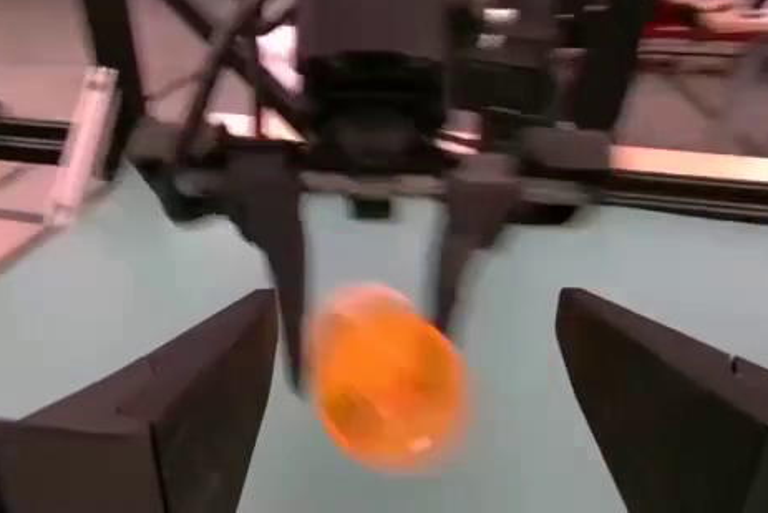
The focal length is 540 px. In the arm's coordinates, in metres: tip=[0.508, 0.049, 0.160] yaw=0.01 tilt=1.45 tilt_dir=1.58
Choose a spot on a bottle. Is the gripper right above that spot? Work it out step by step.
Bottle: at (387, 372)
Where the gripper would land: below the picture
Offset right in the picture ~ -0.003 m
Offset up in the picture ~ 0.032 m
Picture right, in the arm's axes = (cos(yaw), sin(yaw)) = (cos(0.01), sin(0.01)) = (1.000, 0.010)
Picture up, in the arm's axes = (-sin(yaw), cos(yaw)) = (-0.010, 1.000)
Move = offset right * picture right + offset up * picture up = -0.003 * (1.000, 0.010) + 0.032 * (-0.010, 1.000) = (-0.003, 0.032) m
Target = tip + move = (0.508, 0.049) + (-0.003, 0.032) = (0.505, 0.081) m
Distance to move = sqrt((-0.003)**2 + 0.032**2) = 0.032 m
Lined up (within 0.02 m)? 0.032 >= 0.02, so no
